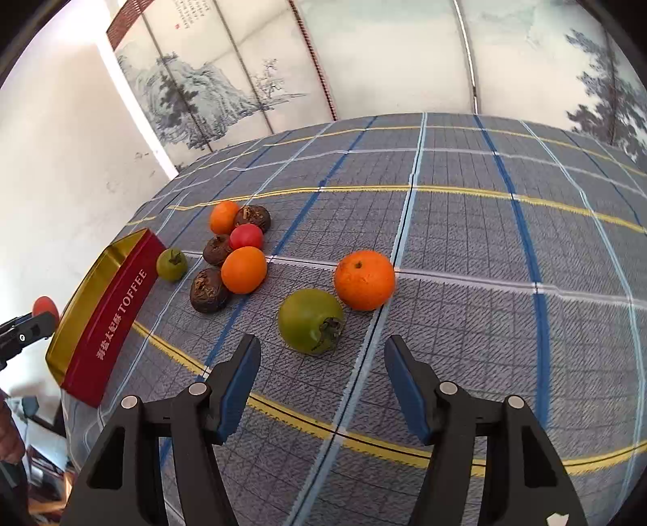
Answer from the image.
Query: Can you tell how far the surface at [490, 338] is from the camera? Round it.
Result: 11 cm
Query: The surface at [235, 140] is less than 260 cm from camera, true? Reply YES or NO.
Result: YES
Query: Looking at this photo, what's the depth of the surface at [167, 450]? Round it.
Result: 12 cm
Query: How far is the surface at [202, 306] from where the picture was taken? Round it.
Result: 18 cm
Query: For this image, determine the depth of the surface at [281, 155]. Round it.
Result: 41 cm
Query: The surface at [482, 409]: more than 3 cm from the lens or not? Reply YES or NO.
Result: YES
